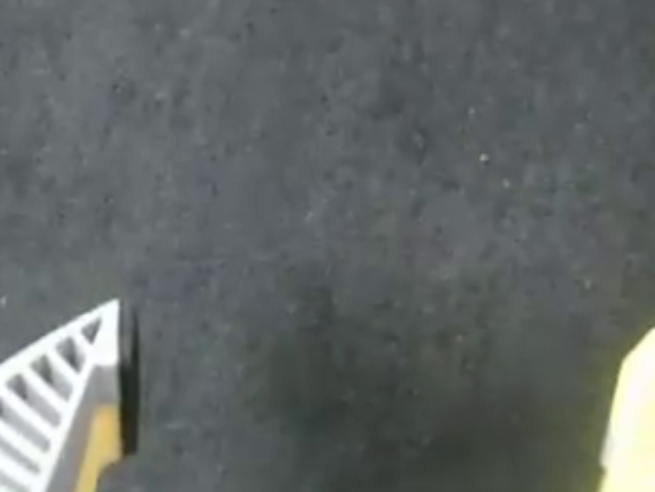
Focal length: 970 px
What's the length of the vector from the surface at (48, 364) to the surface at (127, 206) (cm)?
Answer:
5.0
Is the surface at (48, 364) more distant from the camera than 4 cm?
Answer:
yep
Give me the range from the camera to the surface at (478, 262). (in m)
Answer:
0.151
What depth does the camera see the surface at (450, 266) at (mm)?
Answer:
151
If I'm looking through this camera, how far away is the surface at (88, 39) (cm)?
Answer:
16.1
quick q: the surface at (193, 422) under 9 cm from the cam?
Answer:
nope
